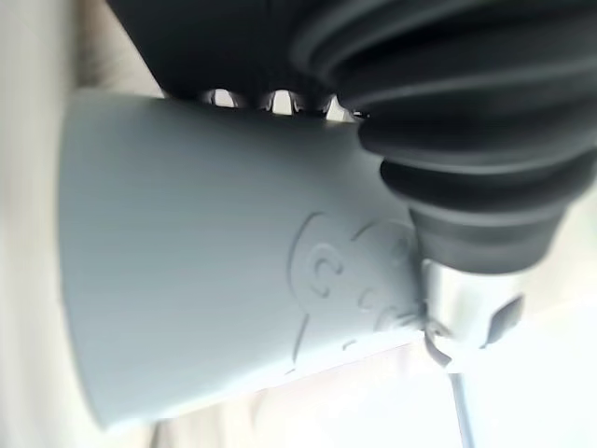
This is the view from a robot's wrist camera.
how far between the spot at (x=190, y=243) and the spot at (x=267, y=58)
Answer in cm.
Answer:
roughly 4.6cm
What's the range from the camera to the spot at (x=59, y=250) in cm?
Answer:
roughly 5.8cm
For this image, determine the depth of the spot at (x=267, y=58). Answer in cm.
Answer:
roughly 6.7cm
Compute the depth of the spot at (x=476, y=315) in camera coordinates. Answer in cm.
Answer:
roughly 8.1cm
